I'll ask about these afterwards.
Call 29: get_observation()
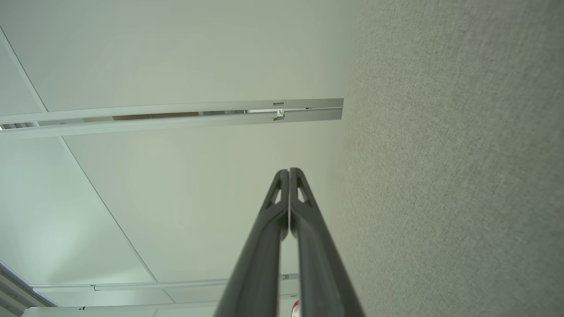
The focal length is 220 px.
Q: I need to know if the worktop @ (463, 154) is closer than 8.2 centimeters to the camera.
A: No
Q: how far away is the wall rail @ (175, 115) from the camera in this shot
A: 74.1 centimeters
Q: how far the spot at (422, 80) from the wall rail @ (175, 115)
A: 74.4 centimeters
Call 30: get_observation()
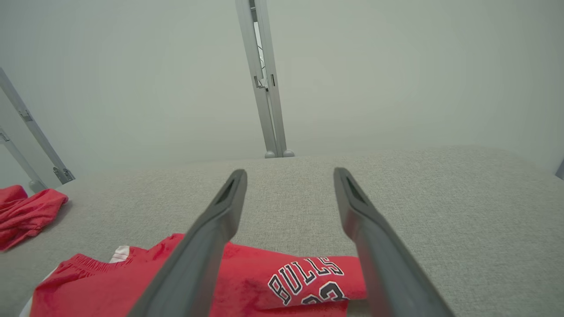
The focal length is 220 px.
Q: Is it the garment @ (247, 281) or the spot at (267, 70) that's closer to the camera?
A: The garment @ (247, 281)
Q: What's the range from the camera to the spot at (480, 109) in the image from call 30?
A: 61.9 centimeters
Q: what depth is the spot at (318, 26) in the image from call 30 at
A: 57.9 centimeters
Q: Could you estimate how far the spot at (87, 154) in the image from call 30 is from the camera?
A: 90.6 centimeters
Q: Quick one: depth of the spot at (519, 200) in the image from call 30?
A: 27.7 centimeters
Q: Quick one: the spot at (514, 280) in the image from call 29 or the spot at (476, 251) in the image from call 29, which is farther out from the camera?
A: The spot at (476, 251) in the image from call 29
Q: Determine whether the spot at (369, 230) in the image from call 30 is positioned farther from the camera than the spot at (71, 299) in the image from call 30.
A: No
